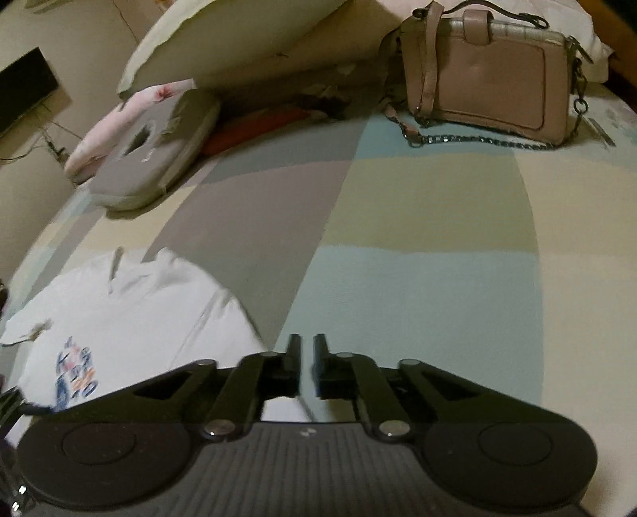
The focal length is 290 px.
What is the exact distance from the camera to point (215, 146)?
17.96 inches

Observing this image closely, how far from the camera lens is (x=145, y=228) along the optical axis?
0.382 metres

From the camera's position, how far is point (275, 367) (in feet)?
0.306

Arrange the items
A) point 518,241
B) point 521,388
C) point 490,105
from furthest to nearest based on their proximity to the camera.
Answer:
point 490,105 > point 518,241 > point 521,388

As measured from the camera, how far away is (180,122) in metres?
0.430

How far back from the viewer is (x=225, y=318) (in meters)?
0.206

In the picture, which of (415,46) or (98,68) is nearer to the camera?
(415,46)

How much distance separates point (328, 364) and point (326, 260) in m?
0.131

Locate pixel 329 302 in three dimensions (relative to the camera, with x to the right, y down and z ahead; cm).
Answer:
(1.4, 2.0, 19.7)

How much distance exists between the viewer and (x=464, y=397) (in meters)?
0.069

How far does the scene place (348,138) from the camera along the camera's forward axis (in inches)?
12.79

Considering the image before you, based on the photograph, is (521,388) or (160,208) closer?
(521,388)

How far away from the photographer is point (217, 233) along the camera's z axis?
295mm

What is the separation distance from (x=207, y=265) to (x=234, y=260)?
1.21 inches

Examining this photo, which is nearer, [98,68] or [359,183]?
[359,183]

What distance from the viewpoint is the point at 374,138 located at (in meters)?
0.305

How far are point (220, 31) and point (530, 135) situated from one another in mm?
393

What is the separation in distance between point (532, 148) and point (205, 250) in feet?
1.150

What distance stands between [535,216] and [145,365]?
33.2 cm

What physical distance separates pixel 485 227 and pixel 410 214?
60 millimetres

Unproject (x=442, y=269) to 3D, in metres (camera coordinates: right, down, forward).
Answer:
(0.088, -0.002, 0.181)

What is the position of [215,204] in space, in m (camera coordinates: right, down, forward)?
(-0.112, -0.081, 0.337)

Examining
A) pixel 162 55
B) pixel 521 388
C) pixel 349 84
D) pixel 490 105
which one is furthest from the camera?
pixel 349 84
